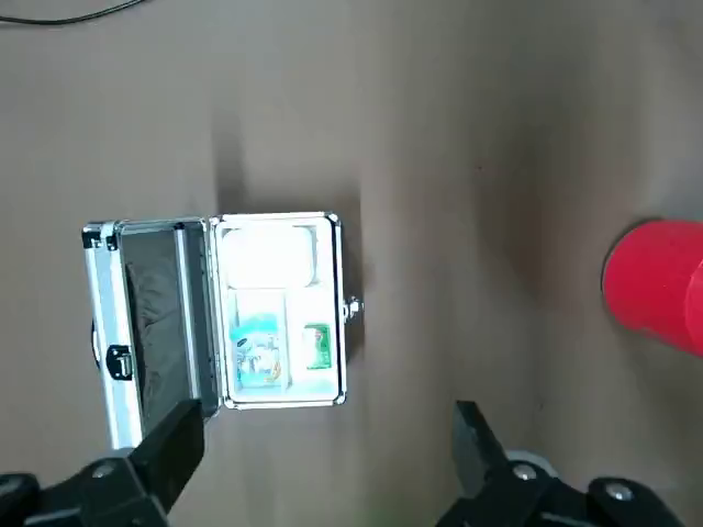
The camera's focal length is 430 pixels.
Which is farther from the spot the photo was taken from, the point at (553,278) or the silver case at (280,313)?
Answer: the point at (553,278)
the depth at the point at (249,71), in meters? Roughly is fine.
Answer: 0.61 m
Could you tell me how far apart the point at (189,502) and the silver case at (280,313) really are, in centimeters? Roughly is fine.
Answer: 39 cm
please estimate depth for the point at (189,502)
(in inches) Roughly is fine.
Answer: 27 in
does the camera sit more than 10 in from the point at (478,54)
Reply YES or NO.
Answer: YES
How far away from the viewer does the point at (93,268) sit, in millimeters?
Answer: 366 mm
